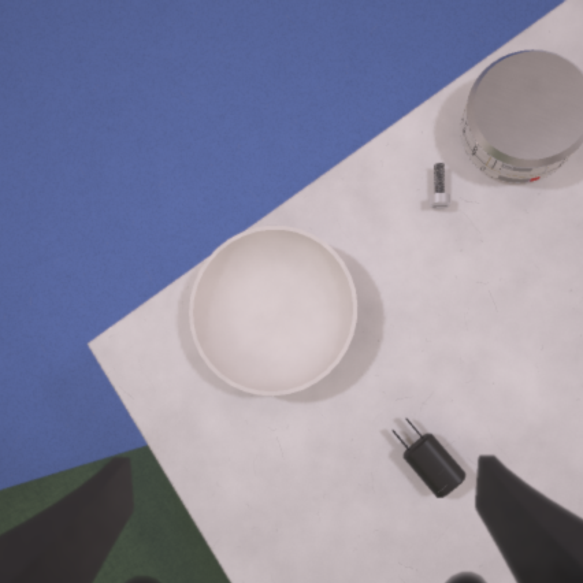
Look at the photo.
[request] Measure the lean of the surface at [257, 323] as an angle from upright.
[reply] About 90 deg
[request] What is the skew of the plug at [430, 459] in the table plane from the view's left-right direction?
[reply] About 50 deg
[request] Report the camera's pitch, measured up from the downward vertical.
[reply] About 14 deg
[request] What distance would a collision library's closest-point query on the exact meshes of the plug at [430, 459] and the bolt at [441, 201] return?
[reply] About 15.5cm
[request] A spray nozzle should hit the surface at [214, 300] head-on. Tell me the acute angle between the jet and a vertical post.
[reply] About 45 deg
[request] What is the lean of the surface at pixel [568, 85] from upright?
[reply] About 90 deg
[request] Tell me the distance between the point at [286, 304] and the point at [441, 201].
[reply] About 13.6cm
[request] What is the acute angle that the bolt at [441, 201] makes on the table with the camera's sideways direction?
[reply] About 89 deg
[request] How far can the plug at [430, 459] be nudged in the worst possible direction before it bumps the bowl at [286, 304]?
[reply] About 6.1cm
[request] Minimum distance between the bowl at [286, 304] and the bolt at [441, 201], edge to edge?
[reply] About 8.0cm
